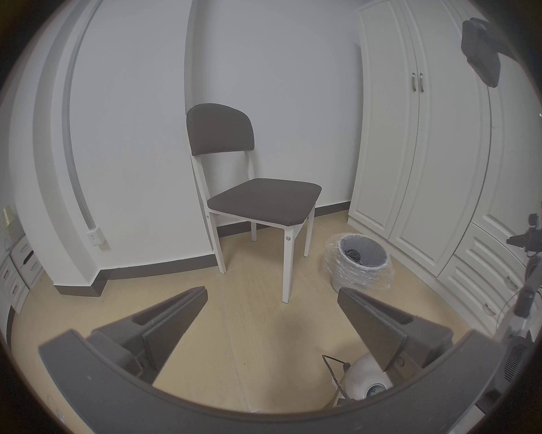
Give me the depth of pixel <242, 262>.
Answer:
82.1 centimetres
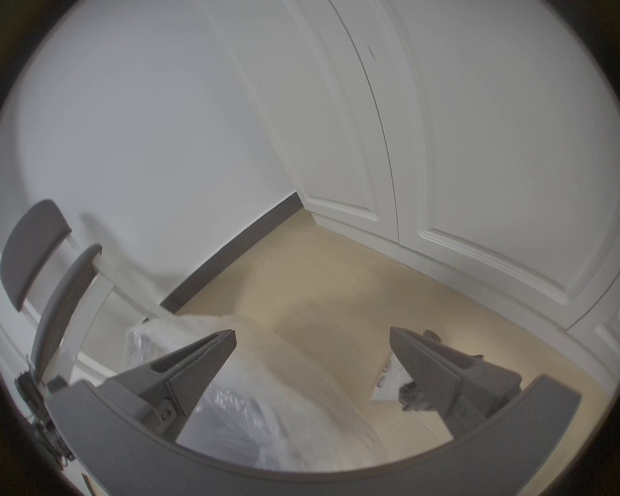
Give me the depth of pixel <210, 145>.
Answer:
52.2 centimetres
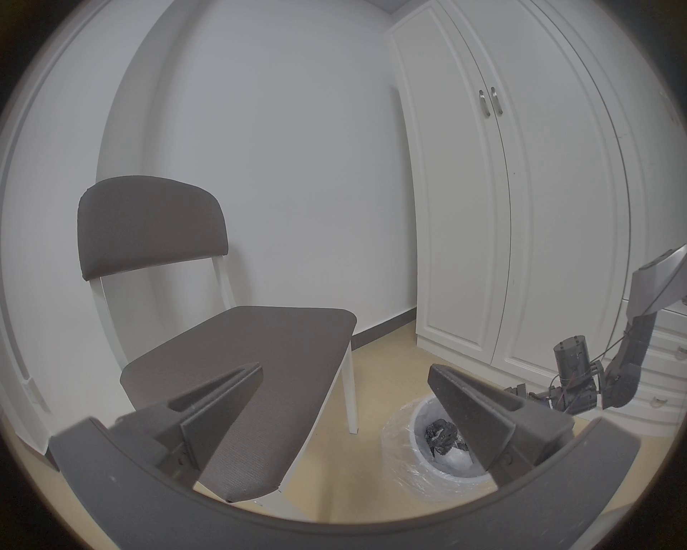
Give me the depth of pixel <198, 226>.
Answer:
38.4 centimetres
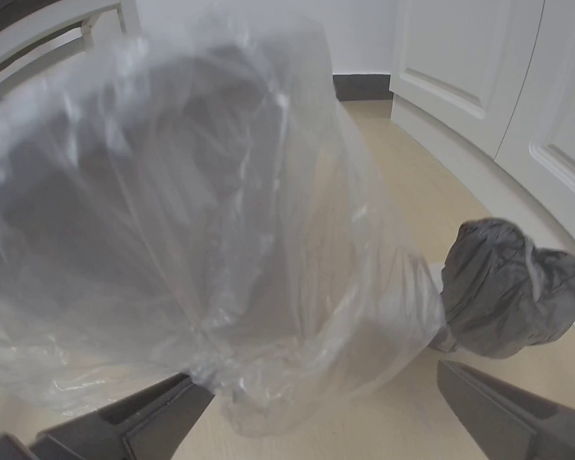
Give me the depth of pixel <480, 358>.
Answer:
17.7 centimetres
